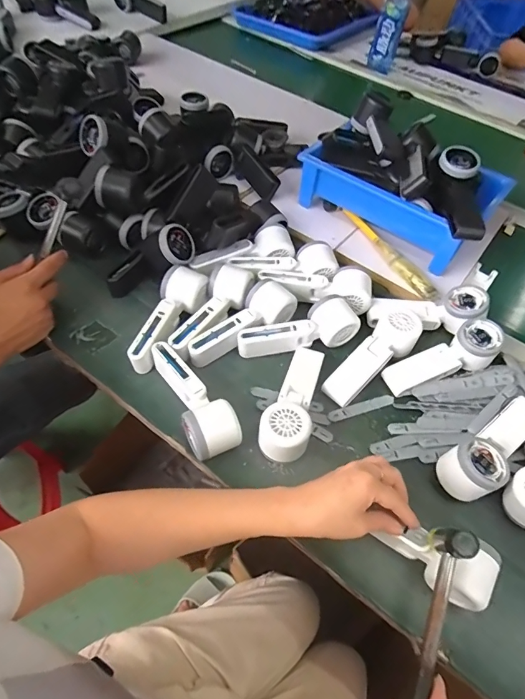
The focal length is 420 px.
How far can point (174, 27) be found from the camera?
4.257 feet

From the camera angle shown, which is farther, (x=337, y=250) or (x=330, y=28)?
(x=330, y=28)

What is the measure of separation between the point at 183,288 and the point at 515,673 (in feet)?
1.86

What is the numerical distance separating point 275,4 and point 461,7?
130.8 cm

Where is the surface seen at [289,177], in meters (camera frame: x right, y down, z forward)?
(0.053, -0.327, 0.822)

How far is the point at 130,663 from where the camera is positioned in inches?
19.25

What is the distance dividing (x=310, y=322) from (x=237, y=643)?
0.44 m

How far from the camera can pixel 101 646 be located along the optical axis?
0.50 m

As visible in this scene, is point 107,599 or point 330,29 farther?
point 330,29

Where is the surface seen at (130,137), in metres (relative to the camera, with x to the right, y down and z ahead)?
(-0.219, -0.350, 0.717)

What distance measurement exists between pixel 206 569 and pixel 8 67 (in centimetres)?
117.6

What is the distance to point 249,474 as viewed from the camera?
0.48m

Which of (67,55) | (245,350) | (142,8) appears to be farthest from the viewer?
(142,8)

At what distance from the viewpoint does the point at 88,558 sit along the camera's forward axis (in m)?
0.35

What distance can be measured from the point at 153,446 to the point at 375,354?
31.39 inches

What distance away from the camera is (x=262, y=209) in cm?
71.7

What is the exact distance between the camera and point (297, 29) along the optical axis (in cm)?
129.9

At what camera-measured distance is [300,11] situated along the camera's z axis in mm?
1299

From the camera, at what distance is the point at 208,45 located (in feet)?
4.32

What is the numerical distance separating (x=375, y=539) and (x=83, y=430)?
1.08 m

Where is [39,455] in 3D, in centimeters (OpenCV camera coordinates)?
(-66.3, 31.6, 122.8)

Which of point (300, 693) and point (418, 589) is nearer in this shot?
point (418, 589)

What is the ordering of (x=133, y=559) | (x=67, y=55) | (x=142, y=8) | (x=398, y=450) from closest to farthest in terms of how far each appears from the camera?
(x=133, y=559) → (x=398, y=450) → (x=67, y=55) → (x=142, y=8)
